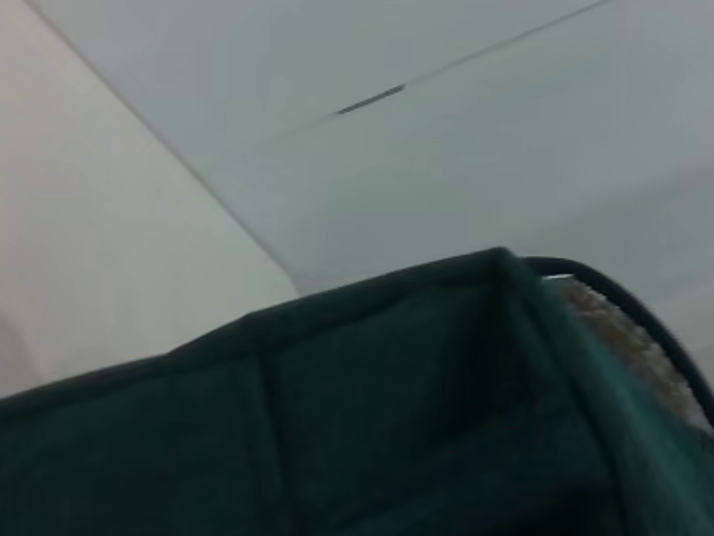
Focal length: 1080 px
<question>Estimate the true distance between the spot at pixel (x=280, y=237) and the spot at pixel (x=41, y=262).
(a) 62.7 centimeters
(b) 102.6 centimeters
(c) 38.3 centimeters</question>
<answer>c</answer>
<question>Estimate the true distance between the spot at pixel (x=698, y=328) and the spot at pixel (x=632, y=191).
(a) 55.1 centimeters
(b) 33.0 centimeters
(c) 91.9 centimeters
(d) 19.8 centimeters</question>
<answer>a</answer>
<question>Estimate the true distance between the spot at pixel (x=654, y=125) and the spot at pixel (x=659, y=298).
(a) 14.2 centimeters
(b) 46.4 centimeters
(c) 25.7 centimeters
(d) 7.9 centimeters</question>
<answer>b</answer>
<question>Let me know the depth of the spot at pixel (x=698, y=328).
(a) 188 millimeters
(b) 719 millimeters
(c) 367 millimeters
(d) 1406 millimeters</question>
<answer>d</answer>
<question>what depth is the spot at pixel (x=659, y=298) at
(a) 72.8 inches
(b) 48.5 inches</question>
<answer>b</answer>
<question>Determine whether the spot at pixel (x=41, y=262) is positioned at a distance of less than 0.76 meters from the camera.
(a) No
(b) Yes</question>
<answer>b</answer>
